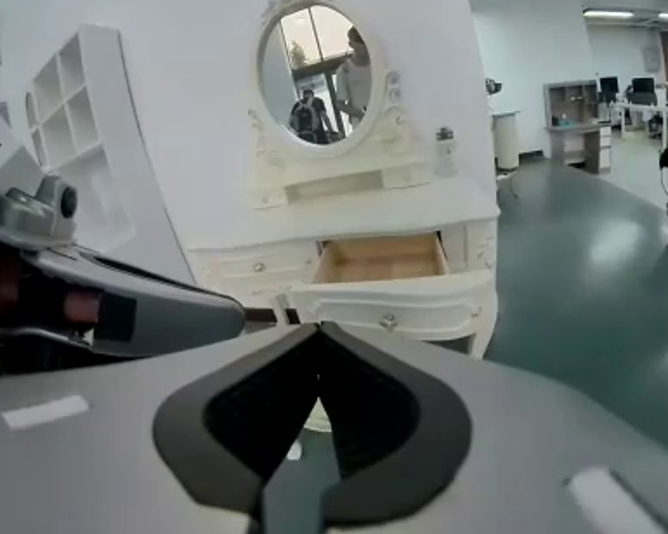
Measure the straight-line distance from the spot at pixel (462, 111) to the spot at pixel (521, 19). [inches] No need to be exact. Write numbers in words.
one hundred fifty inches
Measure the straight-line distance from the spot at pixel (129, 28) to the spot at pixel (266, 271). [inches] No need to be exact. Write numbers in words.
sixty inches
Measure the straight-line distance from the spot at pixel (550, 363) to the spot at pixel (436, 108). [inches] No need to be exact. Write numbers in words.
forty-four inches
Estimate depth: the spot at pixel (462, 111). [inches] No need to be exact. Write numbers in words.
thirty-one inches
